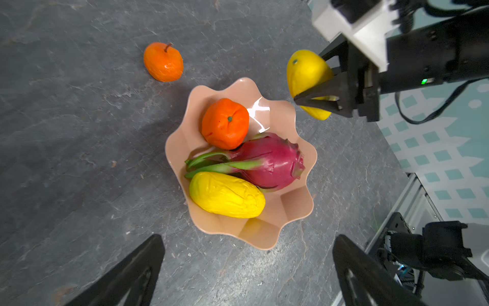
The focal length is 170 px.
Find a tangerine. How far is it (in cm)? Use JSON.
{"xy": [225, 123], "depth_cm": 23.8}
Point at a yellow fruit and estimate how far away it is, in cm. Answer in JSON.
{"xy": [227, 194], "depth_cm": 21.8}
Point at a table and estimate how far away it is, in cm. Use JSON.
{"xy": [79, 158], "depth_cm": 22.6}
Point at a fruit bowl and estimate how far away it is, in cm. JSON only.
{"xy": [288, 212], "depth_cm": 28.1}
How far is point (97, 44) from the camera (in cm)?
28.0
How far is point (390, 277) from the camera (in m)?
0.065
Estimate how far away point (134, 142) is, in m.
0.259
